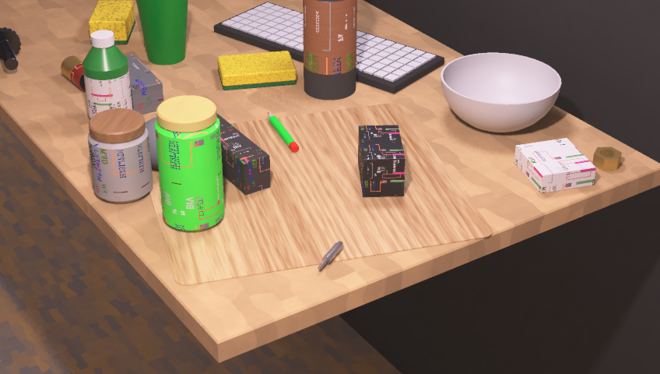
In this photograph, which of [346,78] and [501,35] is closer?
[346,78]

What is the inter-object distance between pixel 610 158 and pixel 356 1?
0.412 metres

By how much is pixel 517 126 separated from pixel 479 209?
0.184 meters

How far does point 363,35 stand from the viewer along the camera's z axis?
1.804 metres

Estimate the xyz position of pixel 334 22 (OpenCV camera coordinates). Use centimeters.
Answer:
(0.6, -22.6, 158.4)

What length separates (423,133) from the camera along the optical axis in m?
1.559

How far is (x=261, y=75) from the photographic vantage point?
166.8cm

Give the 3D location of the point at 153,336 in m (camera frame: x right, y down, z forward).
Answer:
(-0.393, 0.333, 2.559)

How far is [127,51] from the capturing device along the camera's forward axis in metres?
1.789

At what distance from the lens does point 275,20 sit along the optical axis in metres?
1.851

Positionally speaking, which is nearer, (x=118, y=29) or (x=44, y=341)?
(x=118, y=29)

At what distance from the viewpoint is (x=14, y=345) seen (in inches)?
99.57

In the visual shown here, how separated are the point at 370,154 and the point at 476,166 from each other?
0.166 m

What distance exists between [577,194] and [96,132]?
0.593 meters

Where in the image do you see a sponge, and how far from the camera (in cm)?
(114,19), 179.4 cm

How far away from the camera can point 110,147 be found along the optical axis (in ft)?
4.451

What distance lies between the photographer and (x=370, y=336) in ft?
8.278
